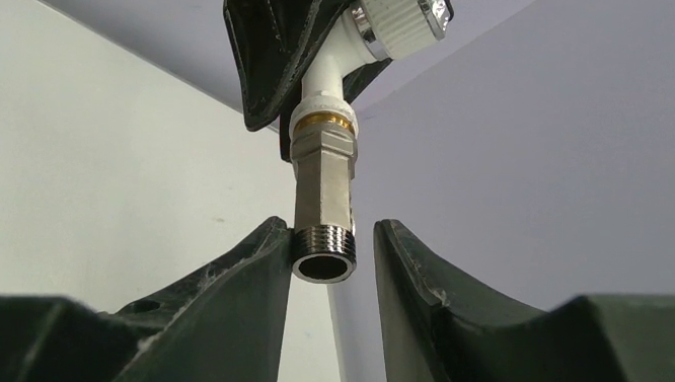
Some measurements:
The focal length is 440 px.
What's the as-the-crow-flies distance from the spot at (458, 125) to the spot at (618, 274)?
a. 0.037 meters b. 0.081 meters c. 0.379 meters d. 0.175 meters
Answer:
c
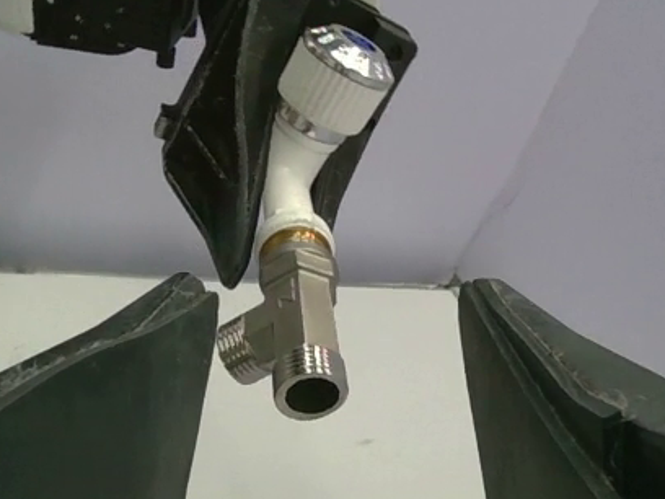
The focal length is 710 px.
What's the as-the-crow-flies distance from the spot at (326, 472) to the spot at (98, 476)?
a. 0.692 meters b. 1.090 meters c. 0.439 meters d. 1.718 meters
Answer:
a
